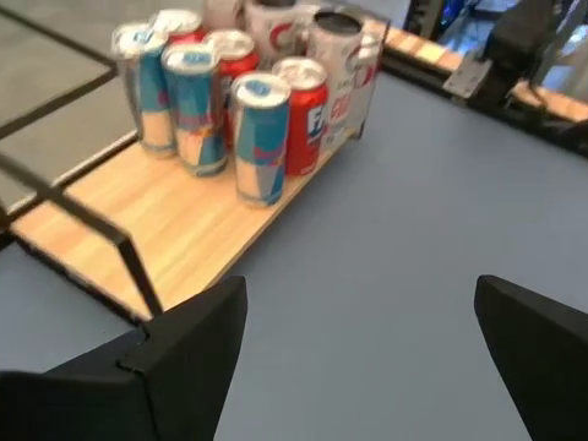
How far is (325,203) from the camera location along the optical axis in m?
0.519

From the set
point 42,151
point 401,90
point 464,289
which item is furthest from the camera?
point 42,151

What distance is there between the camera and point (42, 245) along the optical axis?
15.35 inches

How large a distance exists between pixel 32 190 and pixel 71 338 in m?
0.177

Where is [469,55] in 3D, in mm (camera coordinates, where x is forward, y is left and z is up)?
(687, -316, 296)

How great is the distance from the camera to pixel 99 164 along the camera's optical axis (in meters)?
0.489

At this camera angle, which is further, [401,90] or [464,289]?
[401,90]

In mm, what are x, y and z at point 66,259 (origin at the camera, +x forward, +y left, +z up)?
(383, 210, -36)

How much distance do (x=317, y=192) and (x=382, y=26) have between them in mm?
225

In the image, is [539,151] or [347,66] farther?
[539,151]

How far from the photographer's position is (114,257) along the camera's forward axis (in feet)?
1.270

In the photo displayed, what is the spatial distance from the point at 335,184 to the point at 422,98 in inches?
11.73

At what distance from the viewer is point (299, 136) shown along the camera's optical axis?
1.381 ft

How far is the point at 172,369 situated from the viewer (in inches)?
2.67

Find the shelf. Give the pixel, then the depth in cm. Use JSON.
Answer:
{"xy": [174, 208], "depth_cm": 43.4}

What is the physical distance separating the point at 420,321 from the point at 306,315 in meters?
0.124

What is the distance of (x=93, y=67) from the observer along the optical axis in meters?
2.145

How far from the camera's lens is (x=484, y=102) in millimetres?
695
